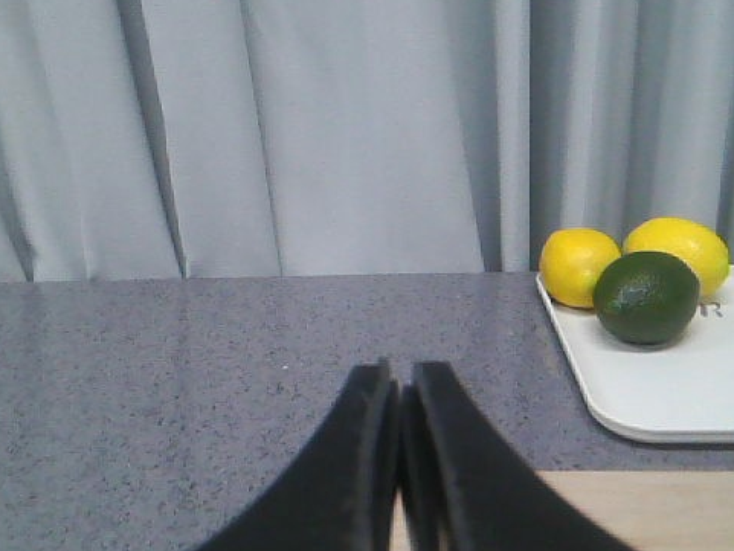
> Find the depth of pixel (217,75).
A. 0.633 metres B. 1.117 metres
A
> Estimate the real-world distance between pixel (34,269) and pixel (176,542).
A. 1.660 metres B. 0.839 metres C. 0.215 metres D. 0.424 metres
D
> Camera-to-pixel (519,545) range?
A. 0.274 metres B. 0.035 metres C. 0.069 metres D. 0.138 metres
C
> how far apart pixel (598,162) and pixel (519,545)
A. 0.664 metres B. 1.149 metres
A
